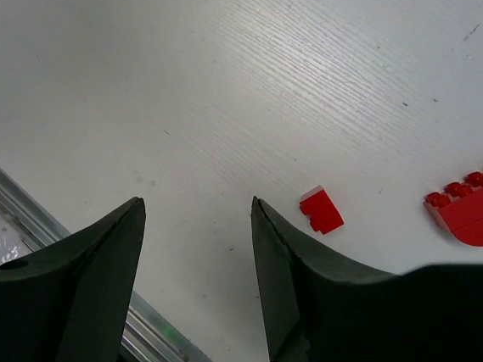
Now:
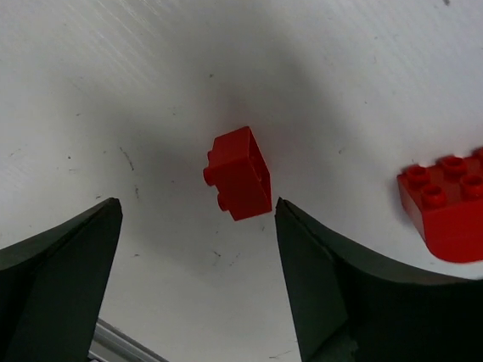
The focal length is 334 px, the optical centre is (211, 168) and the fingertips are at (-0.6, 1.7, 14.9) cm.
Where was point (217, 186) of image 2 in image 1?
[309, 214]
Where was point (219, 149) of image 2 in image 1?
[306, 198]
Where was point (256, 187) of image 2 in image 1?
[331, 211]
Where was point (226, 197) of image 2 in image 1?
[315, 220]
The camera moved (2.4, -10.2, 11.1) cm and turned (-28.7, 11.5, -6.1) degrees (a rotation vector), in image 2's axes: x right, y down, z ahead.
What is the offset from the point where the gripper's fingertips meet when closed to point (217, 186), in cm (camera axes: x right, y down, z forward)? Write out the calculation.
In image 1: (309, 214)
Lens distortion: small
With the camera's turn undone = (309, 214) rotated by (28.7, -11.5, 6.1) degrees = (245, 49)
Parallax in y = 49 − 186 = -137 px
Pixels from centre = 49 − 168 = -119 px
Depth = (focal length × move down − pixels from centre × move ahead) ÷ parallax = (334 × (-10.2) − (-119) × 11.1) ÷ (-137) = (-3406.8 − (-1320.9)) ÷ (-137) = -2085.9 ÷ (-137) = 15.2 cm
Right of the camera = (x − centre x) × depth ÷ focal length = (217 − 211) × 15.2 ÷ 334 = 0.3 cm
Down from the camera = (y − centre y) × depth ÷ focal length = (186 − 168) × 15.2 ÷ 334 = 0.8 cm
From the fingertips = (right, down, depth) − fingertips = (0.3, 0.8, 15.2) − (-0.6, 1.7, 14.9) = (0.9, -0.9, 0.3) cm
Would closing now pinch that exact spot? maybe
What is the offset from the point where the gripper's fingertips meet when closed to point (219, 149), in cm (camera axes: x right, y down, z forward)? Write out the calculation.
In image 1: (306, 198)
Lens distortion: small
With the camera's turn undone = (306, 198) rotated by (28.7, -11.5, 6.1) degrees = (245, 31)
Parallax in y = 31 − 149 = -118 px
Pixels from centre = 31 − 168 = -137 px
Depth = (focal length × move down − pixels from centre × move ahead) ÷ parallax = (334 × (-10.2) − (-137) × 11.1) ÷ (-118) = (-3406.8 − (-1520.7)) ÷ (-118) = -1886.1 ÷ (-118) = 16.0 cm
Right of the camera = (x − centre x) × depth ÷ focal length = (219 − 211) × 16.0 ÷ 334 = 0.4 cm
Down from the camera = (y − centre y) × depth ÷ focal length = (149 − 168) × 16.0 ÷ 334 = -0.9 cm
From the fingertips = (right, down, depth) − fingertips = (0.4, -0.9, 16.0) − (-0.6, 1.7, 14.9) = (1.0, -2.6, 1.1) cm
Would closing now pinch that exact spot? no
